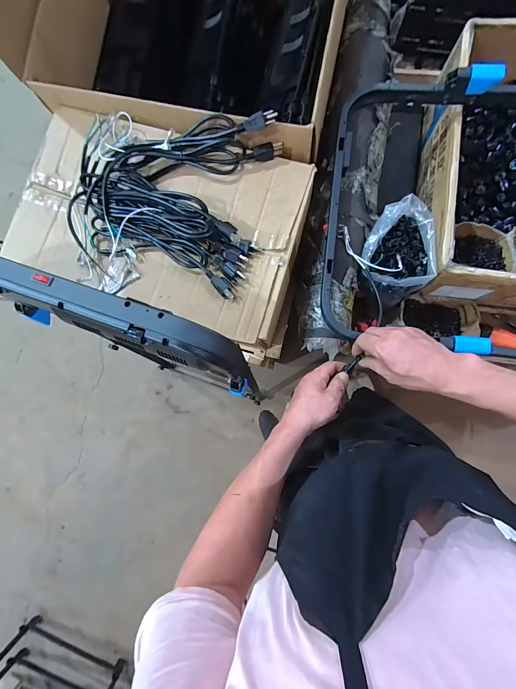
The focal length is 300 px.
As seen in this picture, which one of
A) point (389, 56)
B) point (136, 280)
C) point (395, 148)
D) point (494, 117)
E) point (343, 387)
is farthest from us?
point (395, 148)

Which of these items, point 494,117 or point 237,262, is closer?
point 237,262

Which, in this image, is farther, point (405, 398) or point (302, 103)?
point (405, 398)

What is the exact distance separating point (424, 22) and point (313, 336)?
1897 millimetres

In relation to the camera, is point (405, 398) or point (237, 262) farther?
point (405, 398)

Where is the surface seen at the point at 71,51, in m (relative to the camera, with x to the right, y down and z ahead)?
(-0.391, -0.613, 0.634)

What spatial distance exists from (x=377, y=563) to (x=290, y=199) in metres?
0.542

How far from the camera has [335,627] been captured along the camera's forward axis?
0.212 meters

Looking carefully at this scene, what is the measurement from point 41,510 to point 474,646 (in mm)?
1850

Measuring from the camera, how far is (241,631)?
24.9cm

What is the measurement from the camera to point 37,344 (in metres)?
1.565

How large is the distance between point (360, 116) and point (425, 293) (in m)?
0.394

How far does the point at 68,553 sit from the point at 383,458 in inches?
68.04

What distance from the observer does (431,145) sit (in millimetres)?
691

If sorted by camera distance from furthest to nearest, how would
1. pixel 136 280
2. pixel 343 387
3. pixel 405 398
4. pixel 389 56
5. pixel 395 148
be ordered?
pixel 405 398 → pixel 395 148 → pixel 389 56 → pixel 136 280 → pixel 343 387

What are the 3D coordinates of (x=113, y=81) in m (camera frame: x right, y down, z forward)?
(-0.312, -0.570, 0.656)

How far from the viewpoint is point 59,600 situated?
1.445 metres

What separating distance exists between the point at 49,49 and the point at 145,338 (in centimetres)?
66.5

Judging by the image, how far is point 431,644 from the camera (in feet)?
0.654

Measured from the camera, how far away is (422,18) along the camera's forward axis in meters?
1.452

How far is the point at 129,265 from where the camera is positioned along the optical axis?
0.572 m

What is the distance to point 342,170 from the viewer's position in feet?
1.878

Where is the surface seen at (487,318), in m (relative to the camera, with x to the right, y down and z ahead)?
(0.575, -0.066, 0.757)
